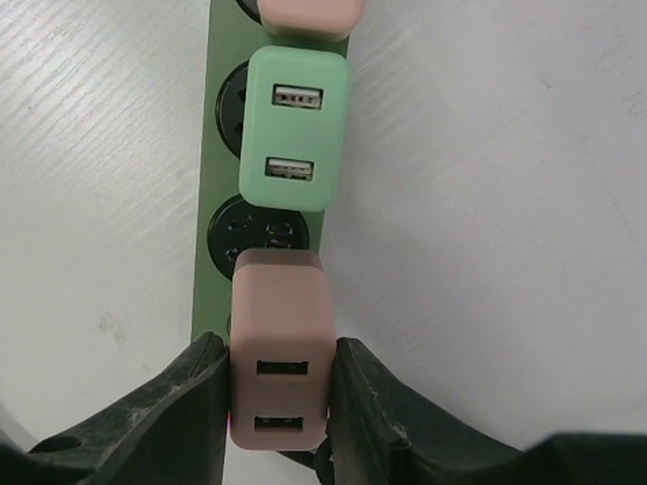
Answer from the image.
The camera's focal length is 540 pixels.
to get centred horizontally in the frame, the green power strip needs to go right.
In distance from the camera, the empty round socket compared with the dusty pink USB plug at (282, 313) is farther.
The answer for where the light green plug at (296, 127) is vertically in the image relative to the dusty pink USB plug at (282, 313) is up.
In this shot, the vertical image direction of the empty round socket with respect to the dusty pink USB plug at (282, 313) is up.
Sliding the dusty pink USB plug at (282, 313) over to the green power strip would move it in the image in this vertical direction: up.
